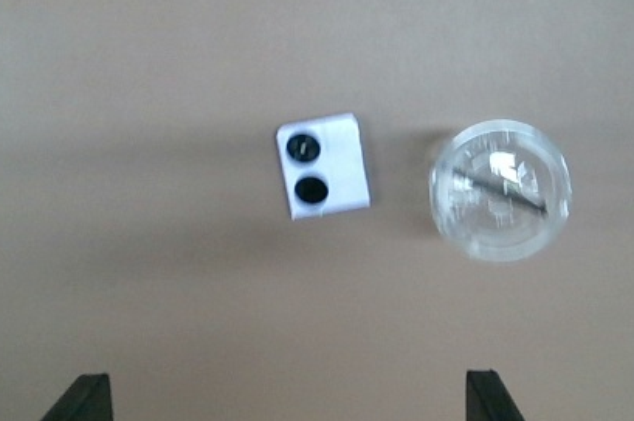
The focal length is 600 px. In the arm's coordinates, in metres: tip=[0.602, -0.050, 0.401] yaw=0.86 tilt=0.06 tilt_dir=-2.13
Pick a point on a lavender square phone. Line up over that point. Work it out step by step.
Lavender square phone: pixel (326, 166)
Spot straight below the gripper: (338, 173)
Error right in the picture ≈ -0.012 m
Error up in the picture ≈ 0.007 m
Picture right, in the arm's axes = (cos(yaw), sin(yaw)) = (cos(0.86), sin(0.86)) = (0.652, 0.758)
Picture up, in the arm's axes = (-sin(yaw), cos(yaw)) = (-0.758, 0.652)
Move = error right × picture right + error up × picture up = -0.012 × (0.652, 0.758) + 0.007 × (-0.758, 0.652) = (-0.013, -0.005) m
New position = tip + move = (0.602, -0.050) + (-0.013, -0.005) = (0.589, -0.055) m
Distance to move = √((-0.013)² + (-0.005)²) = 0.014 m
Already lined up (within 0.02 m)? 0.014 < 0.02, so yes
